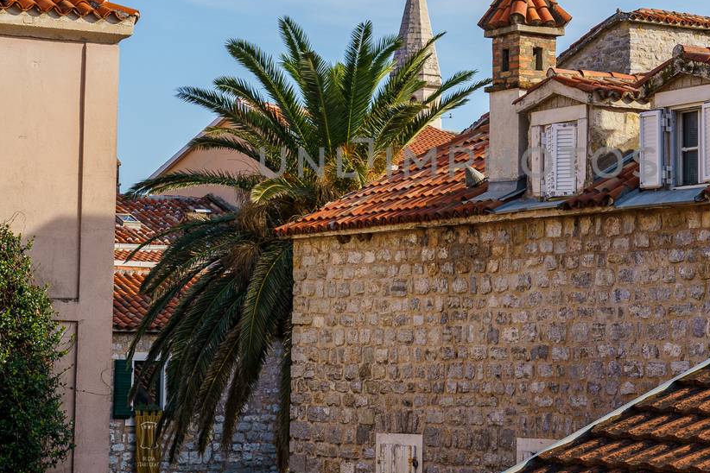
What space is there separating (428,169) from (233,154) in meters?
20.9

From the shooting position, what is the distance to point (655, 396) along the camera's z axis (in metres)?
8.44

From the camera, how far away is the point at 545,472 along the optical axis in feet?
26.6

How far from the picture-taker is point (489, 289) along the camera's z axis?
18.0 metres

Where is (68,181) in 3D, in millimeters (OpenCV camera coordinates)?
(-2652, -513, 16097)

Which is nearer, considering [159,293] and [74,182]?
[74,182]

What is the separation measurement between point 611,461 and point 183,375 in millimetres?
14217

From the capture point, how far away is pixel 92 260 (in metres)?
16.1

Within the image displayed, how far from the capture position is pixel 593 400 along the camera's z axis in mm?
16530

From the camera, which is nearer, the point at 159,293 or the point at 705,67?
the point at 705,67

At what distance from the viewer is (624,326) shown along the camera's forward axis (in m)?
16.3

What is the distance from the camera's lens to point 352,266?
19.9 metres

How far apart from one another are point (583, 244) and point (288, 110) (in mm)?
6530

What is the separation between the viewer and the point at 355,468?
1966 centimetres

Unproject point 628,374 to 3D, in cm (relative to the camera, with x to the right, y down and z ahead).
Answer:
(259, 131, 1619)

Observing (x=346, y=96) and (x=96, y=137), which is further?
(x=346, y=96)

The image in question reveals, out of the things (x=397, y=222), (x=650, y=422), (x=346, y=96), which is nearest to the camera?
(x=650, y=422)

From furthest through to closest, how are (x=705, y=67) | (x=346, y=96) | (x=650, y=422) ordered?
(x=346, y=96) → (x=705, y=67) → (x=650, y=422)

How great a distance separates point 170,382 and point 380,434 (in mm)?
3967

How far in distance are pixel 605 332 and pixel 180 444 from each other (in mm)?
6835

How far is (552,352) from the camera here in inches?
674

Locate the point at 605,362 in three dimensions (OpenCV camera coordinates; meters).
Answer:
(2.41, 1.22, 16.48)

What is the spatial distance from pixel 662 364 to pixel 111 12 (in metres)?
6.12
